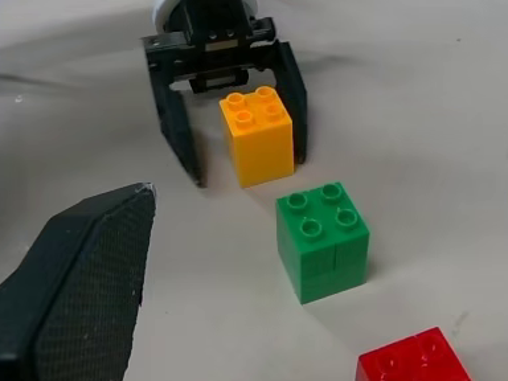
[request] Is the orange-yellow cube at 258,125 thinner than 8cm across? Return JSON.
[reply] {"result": true}
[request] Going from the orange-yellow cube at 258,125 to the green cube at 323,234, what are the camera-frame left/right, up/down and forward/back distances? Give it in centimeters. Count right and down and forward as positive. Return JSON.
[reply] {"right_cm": 2.8, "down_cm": 4.6, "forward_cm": -5.0}
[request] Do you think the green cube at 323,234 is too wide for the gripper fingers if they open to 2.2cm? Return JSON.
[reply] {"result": true}
